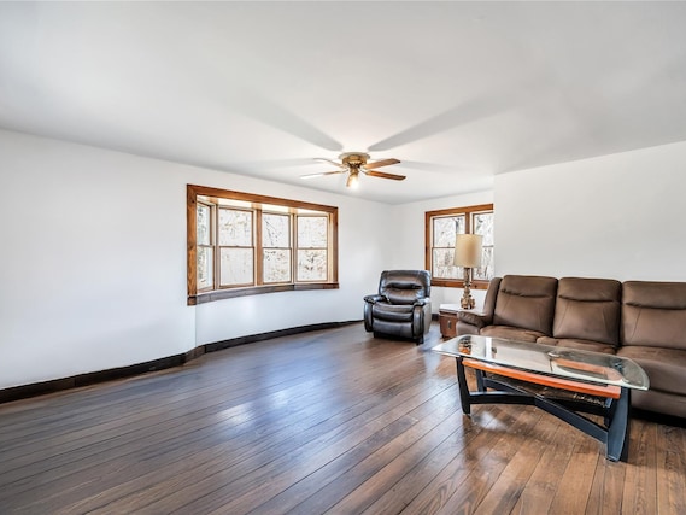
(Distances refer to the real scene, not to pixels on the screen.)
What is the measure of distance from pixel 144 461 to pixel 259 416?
2.55 feet

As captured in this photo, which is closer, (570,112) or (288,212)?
(570,112)

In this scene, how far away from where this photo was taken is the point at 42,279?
121 inches

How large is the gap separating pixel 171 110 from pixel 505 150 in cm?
317

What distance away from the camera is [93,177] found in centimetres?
333

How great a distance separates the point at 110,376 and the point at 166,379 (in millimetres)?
573

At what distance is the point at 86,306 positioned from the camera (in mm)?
3279

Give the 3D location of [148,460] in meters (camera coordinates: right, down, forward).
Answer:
(-1.20, 1.26, 2.02)

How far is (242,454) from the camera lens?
6.75 ft

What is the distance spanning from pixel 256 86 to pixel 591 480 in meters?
3.13

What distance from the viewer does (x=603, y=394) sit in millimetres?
1984

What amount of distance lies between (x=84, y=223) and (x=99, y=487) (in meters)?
2.51

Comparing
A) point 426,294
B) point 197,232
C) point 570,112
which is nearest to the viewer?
point 570,112

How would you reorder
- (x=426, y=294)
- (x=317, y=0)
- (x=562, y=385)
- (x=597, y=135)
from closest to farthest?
1. (x=317, y=0)
2. (x=562, y=385)
3. (x=597, y=135)
4. (x=426, y=294)

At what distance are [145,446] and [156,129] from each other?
253 centimetres

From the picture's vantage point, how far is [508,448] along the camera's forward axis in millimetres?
2077

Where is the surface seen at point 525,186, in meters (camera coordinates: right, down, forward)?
(2.39, -0.93, 4.11)

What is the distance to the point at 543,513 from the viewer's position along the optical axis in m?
1.54

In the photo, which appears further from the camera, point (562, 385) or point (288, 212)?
point (288, 212)

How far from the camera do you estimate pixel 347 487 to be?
5.69ft

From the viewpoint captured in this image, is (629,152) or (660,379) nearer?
(660,379)

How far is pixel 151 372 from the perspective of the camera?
11.8 ft

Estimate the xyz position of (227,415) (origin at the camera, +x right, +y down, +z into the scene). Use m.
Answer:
(-0.91, 1.25, 2.57)
